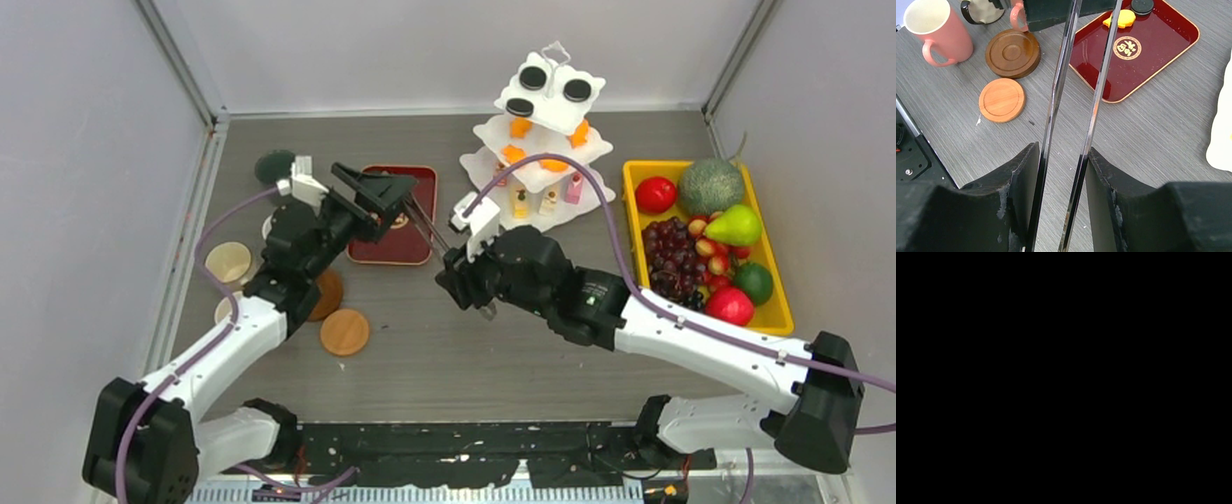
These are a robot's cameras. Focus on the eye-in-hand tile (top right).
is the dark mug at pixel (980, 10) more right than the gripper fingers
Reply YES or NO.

NO

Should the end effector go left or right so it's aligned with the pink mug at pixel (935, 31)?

left

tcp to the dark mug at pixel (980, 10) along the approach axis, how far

36.6 cm

